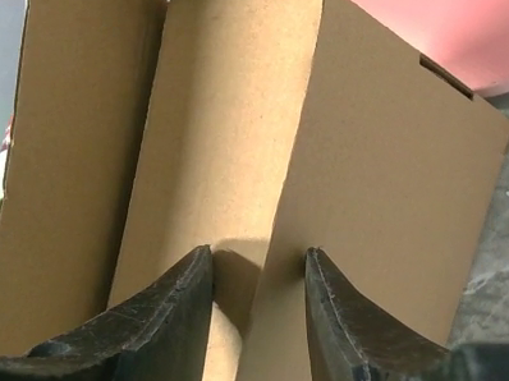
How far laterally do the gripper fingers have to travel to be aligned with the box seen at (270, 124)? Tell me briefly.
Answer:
0.004 metres to the right or so.
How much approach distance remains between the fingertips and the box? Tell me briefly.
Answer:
0.019 metres forward.
